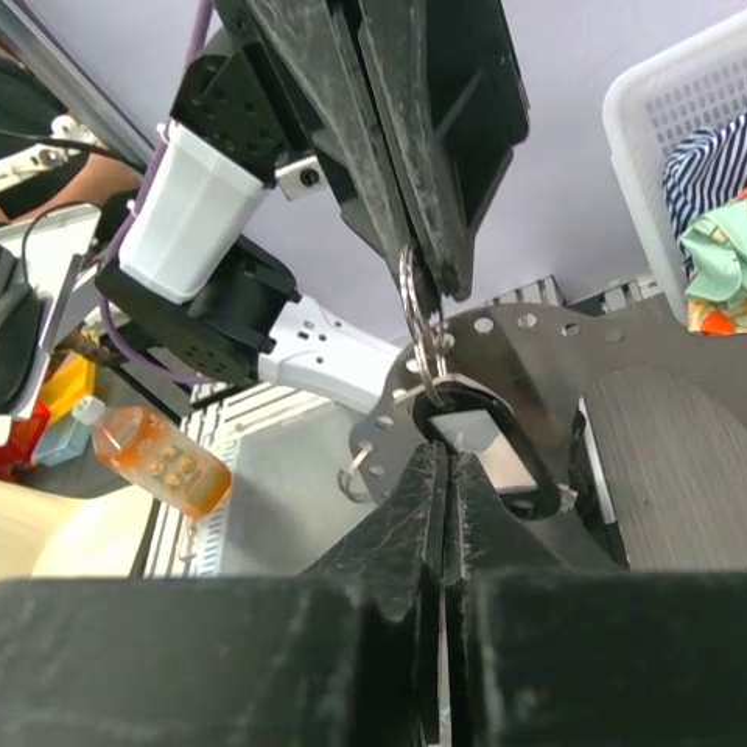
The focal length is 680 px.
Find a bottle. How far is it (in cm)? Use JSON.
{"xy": [145, 450], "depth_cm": 75.9}
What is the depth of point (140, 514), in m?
1.518
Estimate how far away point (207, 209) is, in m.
0.373
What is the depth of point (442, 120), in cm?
16.6
